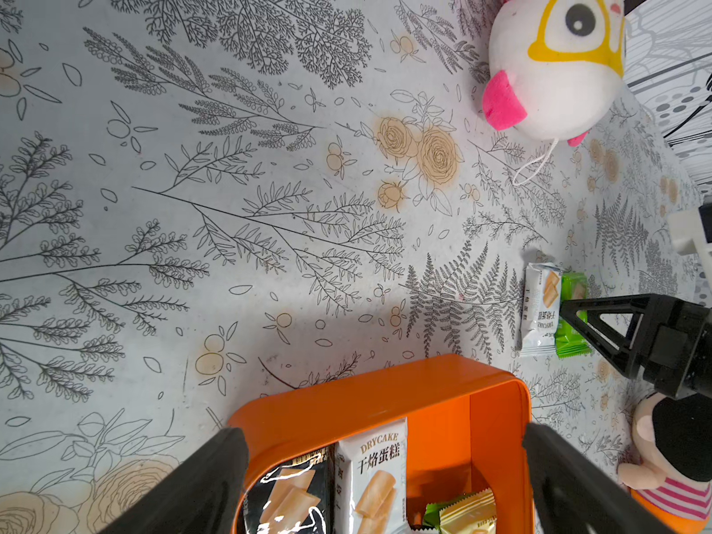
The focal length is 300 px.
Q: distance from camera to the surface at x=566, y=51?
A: 197 mm.
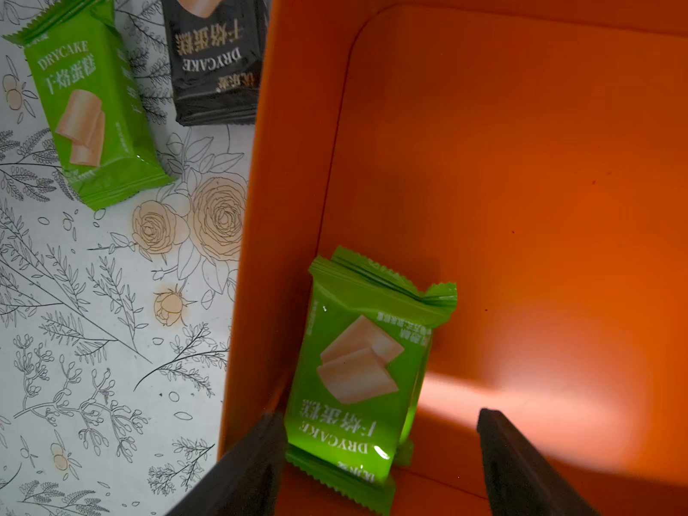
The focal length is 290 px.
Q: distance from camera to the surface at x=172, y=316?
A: 167 mm.
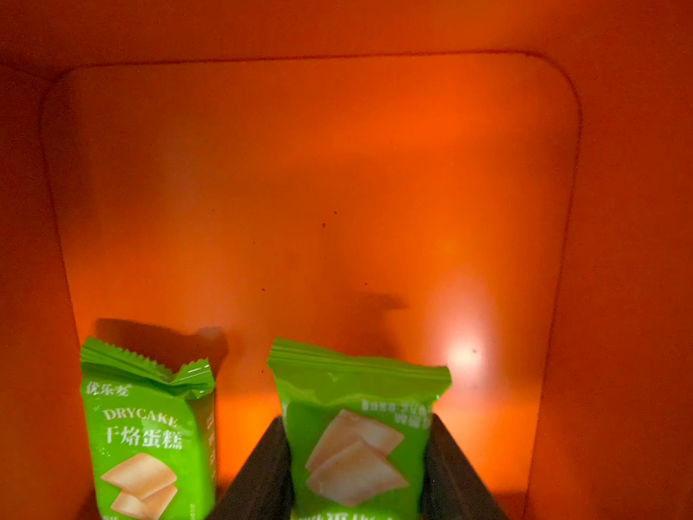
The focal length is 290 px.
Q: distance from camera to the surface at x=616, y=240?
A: 74 mm.
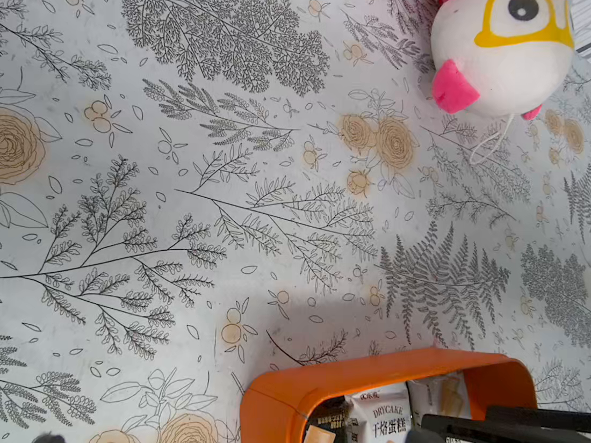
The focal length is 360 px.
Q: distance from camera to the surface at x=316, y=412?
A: 200 mm.
